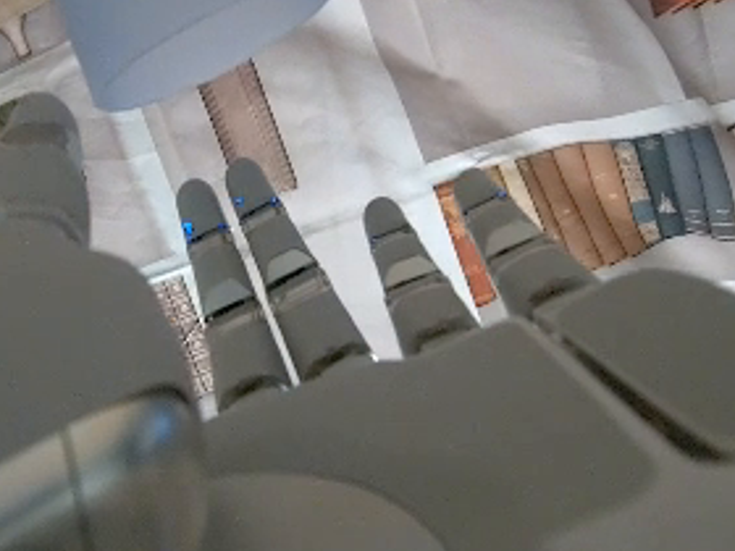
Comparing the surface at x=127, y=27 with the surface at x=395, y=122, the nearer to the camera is the surface at x=127, y=27.
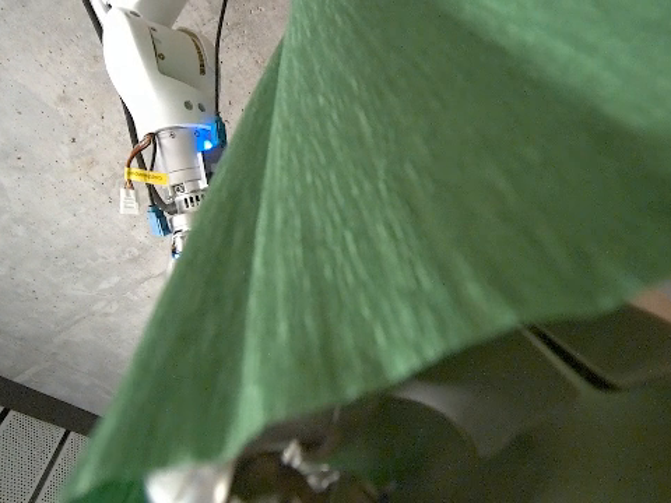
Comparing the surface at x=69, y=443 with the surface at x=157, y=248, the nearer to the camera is the surface at x=157, y=248.
